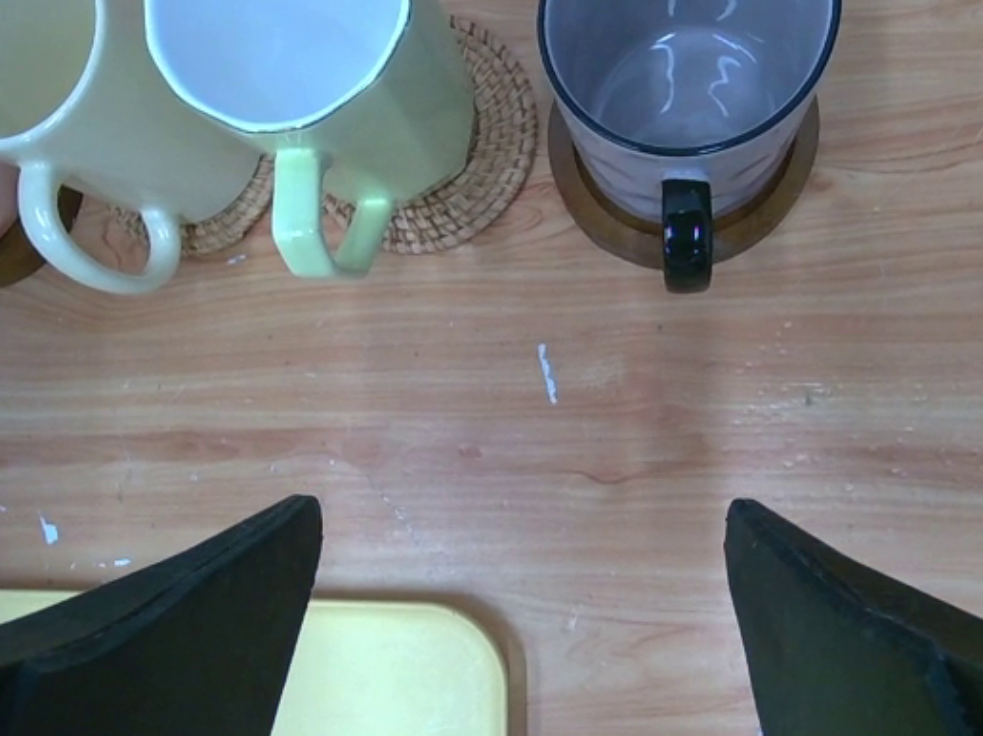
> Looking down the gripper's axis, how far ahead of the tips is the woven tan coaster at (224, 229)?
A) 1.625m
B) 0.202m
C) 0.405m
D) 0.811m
B)
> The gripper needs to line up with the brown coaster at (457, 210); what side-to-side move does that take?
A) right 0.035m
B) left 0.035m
B)
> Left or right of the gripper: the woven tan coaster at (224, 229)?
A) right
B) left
B)
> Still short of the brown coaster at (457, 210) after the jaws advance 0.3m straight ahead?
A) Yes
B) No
B)
